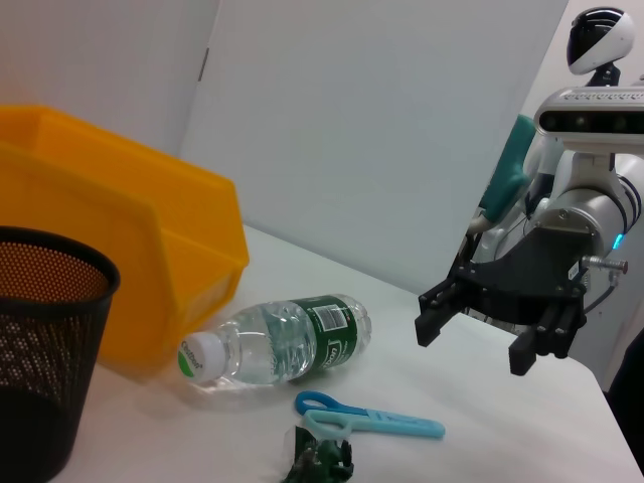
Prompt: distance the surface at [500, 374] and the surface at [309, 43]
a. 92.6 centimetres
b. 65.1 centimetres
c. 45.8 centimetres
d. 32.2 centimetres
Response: c

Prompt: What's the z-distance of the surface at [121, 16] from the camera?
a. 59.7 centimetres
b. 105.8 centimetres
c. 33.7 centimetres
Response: a

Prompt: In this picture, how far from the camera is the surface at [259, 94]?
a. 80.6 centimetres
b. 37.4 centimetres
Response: a

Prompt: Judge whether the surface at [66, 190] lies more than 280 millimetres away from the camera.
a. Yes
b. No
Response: a

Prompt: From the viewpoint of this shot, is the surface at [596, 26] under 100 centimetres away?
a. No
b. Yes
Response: a

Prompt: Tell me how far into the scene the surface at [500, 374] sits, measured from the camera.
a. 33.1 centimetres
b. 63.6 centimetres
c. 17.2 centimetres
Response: b

